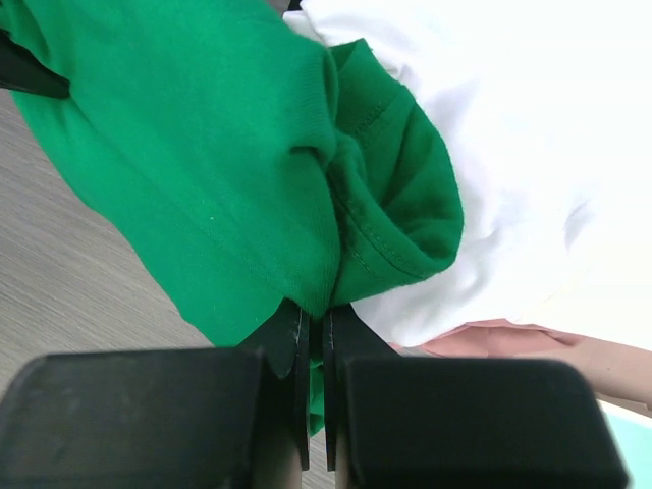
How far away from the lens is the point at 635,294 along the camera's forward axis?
0.233m

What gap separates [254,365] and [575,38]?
0.829 ft

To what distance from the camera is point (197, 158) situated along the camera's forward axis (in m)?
0.142

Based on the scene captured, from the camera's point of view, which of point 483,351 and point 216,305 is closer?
point 216,305

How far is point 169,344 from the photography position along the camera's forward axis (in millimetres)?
341

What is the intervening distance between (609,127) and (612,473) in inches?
9.21

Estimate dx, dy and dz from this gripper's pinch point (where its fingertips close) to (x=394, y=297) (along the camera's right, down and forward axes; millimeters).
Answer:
(39, 11, 66)

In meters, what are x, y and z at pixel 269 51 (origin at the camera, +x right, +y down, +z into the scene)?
(-0.017, -0.057, 0.118)

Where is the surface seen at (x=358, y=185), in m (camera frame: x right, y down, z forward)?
(0.009, -0.017, 0.114)

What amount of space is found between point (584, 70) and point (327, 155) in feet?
0.596

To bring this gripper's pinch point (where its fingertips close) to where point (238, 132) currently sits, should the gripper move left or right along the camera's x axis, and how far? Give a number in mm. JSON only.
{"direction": "left", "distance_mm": 25}

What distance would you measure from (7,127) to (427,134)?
0.410 m

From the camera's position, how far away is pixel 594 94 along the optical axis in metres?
0.211

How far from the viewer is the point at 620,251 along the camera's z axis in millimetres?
222

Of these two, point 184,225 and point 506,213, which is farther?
point 506,213

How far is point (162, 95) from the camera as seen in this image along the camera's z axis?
148 mm

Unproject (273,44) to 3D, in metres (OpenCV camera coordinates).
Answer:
(-0.016, -0.060, 0.119)

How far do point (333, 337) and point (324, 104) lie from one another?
6.5 cm

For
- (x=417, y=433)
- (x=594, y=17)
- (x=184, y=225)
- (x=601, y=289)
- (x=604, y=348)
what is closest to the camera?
(x=417, y=433)

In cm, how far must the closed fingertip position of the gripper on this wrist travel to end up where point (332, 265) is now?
4.2

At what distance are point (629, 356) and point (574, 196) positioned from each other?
12.9 cm

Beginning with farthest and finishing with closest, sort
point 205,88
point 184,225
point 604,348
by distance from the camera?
1. point 604,348
2. point 184,225
3. point 205,88

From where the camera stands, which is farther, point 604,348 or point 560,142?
point 604,348

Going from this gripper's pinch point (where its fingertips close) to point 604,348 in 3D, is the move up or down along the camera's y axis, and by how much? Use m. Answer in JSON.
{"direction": "down", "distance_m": 0.053}

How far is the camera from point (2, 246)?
0.371m

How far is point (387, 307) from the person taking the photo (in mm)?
215

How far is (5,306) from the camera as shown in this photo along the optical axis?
371 millimetres
